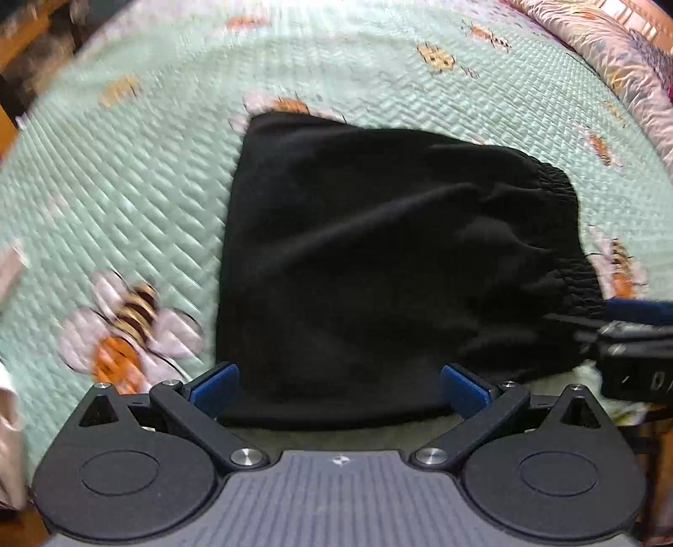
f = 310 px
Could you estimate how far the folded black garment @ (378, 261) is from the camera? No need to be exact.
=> I'd say 0.22 metres.
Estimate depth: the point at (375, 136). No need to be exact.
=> I'd say 0.25 metres.
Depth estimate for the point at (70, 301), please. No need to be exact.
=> 0.24 metres.
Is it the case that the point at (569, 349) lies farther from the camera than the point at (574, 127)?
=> no
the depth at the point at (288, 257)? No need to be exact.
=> Looks like 0.22 metres.
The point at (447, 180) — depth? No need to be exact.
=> 0.24 metres or so.
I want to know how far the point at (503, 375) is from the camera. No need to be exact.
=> It's 0.21 metres away.
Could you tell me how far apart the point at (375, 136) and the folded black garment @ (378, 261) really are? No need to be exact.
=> Around 0.11 metres.
